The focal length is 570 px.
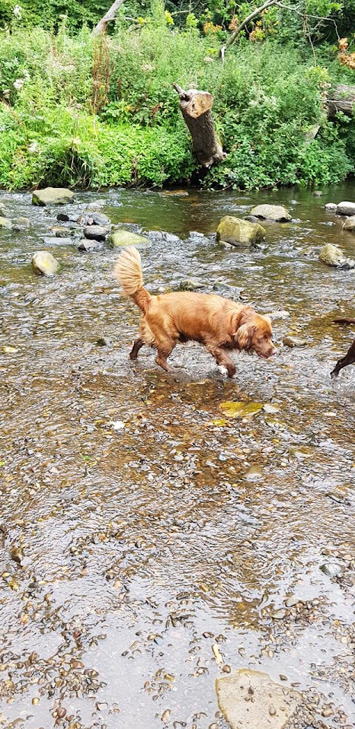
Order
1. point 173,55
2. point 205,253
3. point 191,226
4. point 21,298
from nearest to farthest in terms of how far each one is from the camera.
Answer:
point 21,298, point 205,253, point 191,226, point 173,55

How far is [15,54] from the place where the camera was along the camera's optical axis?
1695 cm

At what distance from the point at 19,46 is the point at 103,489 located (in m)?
17.1

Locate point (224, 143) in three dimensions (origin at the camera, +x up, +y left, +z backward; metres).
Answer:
(6.36, -1.35, -16.26)

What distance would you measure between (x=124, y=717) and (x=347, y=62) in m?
23.4

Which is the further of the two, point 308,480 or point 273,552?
point 308,480

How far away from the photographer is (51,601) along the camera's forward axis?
2919 mm

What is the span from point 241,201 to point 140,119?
4.48 meters

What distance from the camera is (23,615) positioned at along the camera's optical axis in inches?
111

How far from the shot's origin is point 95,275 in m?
8.37

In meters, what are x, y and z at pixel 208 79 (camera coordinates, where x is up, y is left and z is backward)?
(8.56, -0.93, -16.98)

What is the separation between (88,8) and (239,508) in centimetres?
3207

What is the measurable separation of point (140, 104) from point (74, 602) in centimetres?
1629

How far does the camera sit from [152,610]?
2.89 m

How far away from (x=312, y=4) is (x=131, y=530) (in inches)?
854

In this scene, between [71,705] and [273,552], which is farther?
[273,552]

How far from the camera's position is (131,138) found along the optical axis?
601 inches

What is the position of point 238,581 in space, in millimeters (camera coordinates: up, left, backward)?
(-1178, -332, -3065)

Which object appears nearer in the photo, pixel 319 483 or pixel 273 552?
pixel 273 552

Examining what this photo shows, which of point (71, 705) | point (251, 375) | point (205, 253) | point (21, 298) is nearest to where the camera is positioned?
point (71, 705)

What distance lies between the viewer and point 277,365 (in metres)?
5.71

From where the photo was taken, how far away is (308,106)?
1747 cm

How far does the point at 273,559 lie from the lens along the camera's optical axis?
126 inches
